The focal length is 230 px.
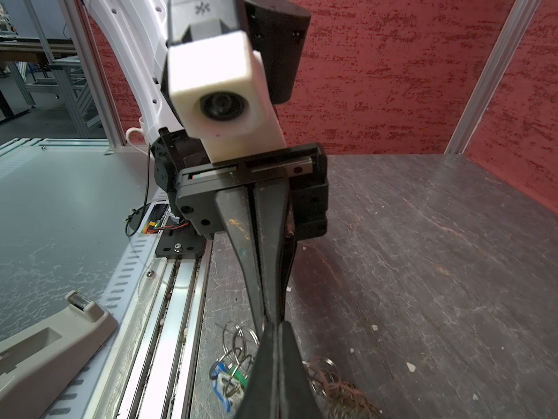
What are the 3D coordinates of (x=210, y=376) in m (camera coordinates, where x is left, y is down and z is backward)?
(0.072, 0.162, -0.246)

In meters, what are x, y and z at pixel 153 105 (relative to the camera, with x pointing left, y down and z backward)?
(0.172, -0.133, -0.315)

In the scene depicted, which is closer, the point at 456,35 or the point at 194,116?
the point at 194,116

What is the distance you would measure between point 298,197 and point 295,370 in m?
0.11

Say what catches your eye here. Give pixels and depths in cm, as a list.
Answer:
- blue key (219, 379): 24.4 cm

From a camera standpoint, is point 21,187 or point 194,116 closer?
point 194,116

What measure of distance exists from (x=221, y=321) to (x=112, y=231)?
0.25 m

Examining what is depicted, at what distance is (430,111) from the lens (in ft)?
2.31

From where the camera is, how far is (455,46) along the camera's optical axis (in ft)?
2.01

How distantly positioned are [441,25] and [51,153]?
3.370 feet

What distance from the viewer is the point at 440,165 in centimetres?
65.6

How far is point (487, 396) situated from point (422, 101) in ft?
2.21

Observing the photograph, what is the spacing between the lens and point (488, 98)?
67.0 centimetres

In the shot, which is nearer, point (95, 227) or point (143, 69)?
point (143, 69)

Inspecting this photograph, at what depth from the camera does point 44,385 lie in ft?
0.69

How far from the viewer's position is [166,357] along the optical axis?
0.26 meters

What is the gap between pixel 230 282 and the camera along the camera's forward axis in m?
0.33

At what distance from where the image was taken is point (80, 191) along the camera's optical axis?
46.6 cm
